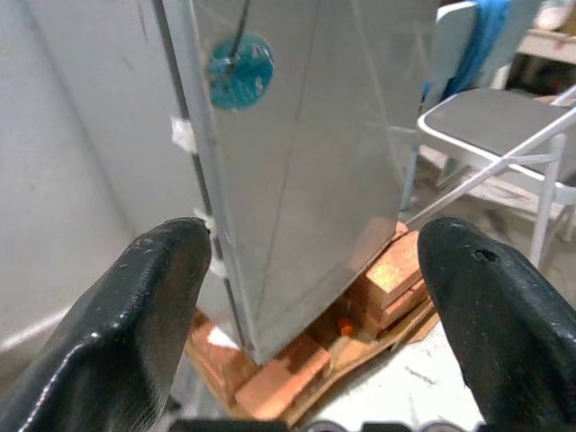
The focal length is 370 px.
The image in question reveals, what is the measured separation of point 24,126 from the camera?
0.666m

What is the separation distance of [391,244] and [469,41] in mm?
569

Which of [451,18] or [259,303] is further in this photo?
[451,18]

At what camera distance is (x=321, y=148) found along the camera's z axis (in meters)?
0.495

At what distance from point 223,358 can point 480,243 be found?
0.706 meters

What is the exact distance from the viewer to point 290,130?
1.420 feet

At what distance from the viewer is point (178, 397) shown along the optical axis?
32.87 inches

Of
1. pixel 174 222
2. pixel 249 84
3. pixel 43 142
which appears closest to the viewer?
pixel 174 222

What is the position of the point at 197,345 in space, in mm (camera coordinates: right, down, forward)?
(-194, 272, 763)

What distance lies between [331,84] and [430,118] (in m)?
0.571

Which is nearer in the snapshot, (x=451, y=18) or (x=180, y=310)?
(x=180, y=310)

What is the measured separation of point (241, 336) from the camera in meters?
0.638

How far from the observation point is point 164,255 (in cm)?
7.2

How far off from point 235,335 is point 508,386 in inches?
25.33

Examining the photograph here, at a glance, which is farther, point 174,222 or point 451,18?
point 451,18

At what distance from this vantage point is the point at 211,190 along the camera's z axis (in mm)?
407

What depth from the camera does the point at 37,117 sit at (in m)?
0.674

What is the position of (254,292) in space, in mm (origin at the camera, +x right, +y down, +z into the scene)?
(-53, 113, 538)

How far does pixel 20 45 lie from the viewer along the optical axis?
61.0 cm

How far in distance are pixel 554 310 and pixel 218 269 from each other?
1.616ft

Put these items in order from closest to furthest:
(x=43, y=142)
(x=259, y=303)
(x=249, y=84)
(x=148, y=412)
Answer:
(x=148, y=412) < (x=249, y=84) < (x=259, y=303) < (x=43, y=142)

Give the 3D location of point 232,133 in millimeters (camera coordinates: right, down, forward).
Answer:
(-59, -83, 375)

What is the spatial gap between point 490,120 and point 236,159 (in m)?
0.778
